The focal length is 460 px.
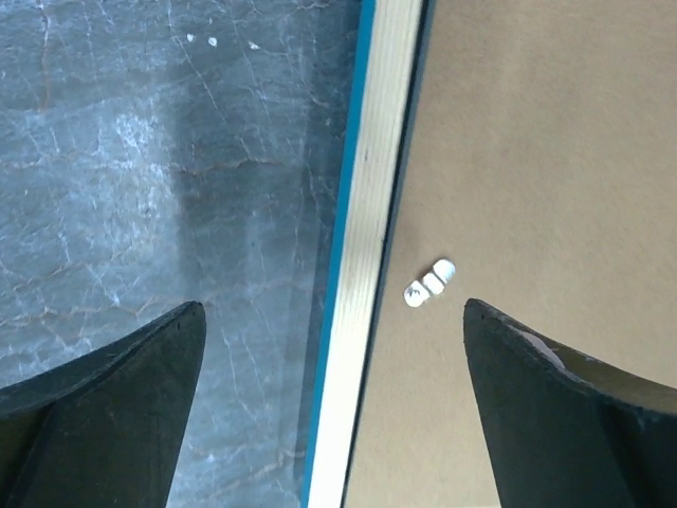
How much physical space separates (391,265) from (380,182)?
0.04 m

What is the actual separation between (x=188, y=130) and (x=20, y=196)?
64 millimetres

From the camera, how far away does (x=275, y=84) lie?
0.533ft

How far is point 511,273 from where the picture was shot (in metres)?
0.19

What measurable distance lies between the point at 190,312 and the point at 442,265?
0.325 feet

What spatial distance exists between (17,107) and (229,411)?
0.14 metres

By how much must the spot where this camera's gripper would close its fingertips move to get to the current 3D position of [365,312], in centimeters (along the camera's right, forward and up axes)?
(1.3, 3.2, -0.4)

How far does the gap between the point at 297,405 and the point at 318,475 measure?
32mm

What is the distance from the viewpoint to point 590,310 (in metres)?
0.20

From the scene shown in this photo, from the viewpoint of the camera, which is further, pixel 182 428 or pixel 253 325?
pixel 253 325

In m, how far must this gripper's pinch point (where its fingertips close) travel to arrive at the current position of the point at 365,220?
0.04

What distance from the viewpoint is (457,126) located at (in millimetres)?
168

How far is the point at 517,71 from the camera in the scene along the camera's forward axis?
16.5 centimetres

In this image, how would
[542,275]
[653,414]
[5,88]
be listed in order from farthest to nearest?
[542,275] > [5,88] > [653,414]

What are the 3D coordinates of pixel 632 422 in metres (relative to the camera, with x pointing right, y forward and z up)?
(0.042, 0.065, -0.024)

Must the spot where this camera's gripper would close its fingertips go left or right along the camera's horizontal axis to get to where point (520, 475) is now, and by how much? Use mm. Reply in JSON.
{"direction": "right", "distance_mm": 44}

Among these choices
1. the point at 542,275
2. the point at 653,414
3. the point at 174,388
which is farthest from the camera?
the point at 542,275

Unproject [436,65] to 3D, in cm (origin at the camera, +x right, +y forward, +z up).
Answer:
(3.5, 16.1, 6.7)

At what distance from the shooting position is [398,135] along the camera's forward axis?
0.16m

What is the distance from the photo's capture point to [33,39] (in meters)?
0.14

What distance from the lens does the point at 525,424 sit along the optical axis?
101mm

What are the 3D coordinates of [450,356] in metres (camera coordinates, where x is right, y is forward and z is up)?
(0.049, 0.199, -0.044)

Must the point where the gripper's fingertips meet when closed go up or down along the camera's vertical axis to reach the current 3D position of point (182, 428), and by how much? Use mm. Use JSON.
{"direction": "down", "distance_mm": 30}

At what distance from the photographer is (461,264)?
185mm

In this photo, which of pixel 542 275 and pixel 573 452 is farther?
pixel 542 275

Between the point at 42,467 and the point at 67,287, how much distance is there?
0.407ft

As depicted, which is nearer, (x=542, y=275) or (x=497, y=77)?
(x=497, y=77)
